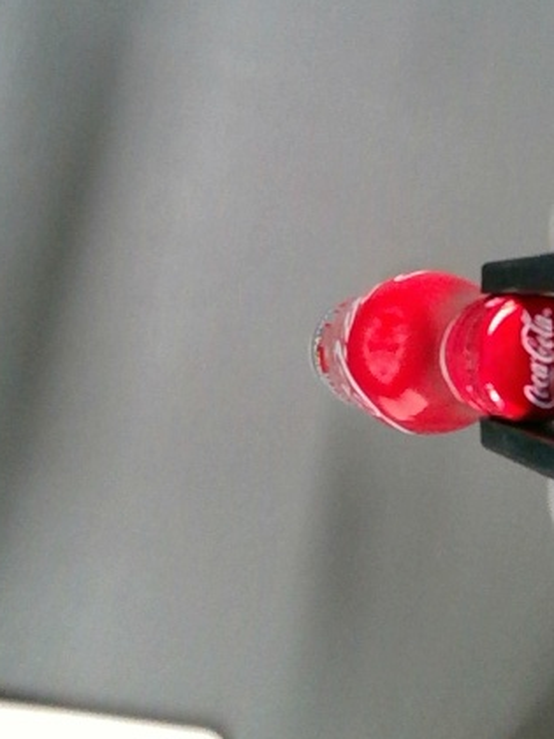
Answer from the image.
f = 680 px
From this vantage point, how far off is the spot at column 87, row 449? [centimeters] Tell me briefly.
I'd estimate 62.7 centimeters.
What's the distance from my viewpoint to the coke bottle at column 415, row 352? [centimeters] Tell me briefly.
Its depth is about 17.9 centimeters.
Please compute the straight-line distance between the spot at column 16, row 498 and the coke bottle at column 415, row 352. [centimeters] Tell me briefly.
About 53.1 centimeters apart.
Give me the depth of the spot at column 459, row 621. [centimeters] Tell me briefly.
Roughly 68.5 centimeters.
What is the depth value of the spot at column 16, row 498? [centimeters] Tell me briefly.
It's roughly 62.0 centimeters from the lens.
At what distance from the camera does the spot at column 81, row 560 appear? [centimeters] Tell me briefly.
Looks like 63.0 centimeters.
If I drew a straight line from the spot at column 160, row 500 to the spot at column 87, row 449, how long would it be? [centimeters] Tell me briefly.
It comes to 8.2 centimeters.
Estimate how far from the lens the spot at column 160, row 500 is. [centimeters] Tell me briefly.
That's 63.8 centimeters.
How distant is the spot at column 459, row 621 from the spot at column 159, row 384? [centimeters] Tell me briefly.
That's roughly 37.8 centimeters.
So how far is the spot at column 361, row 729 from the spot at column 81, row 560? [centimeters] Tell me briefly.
About 31.5 centimeters, straight-line.
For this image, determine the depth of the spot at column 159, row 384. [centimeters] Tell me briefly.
63.5 centimeters from the camera.
